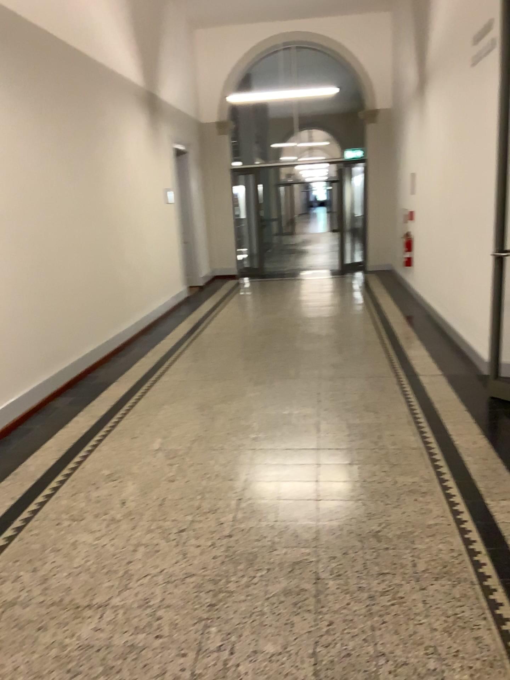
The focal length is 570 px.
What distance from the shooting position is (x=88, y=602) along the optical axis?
223 centimetres

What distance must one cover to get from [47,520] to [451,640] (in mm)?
1930

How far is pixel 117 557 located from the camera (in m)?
2.51

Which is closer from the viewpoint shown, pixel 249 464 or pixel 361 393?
pixel 249 464

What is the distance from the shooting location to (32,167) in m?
4.45

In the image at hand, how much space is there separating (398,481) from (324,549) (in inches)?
29.0

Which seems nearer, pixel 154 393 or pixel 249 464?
pixel 249 464

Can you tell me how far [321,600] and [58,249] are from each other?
3781 millimetres

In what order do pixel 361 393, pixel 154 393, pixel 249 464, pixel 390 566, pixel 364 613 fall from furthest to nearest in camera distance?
pixel 154 393, pixel 361 393, pixel 249 464, pixel 390 566, pixel 364 613

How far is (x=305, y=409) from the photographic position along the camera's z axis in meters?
4.14

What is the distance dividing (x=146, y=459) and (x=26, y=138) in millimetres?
2664

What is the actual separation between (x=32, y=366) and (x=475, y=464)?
3.25m

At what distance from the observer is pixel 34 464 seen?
347 centimetres

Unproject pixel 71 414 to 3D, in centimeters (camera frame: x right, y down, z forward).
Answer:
(-138, 57, 428)

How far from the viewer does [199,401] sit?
4453mm

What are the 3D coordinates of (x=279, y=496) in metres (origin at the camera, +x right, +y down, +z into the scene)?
(0.12, 0.82, 2.94)

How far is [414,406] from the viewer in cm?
404

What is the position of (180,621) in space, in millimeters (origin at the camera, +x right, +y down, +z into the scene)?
(-278, 1046, 2105)

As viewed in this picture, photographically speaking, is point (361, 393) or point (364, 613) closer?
point (364, 613)

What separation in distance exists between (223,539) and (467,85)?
417 cm

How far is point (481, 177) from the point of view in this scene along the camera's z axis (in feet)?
14.6

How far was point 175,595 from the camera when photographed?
225 centimetres

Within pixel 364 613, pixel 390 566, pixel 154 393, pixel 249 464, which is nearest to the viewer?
pixel 364 613
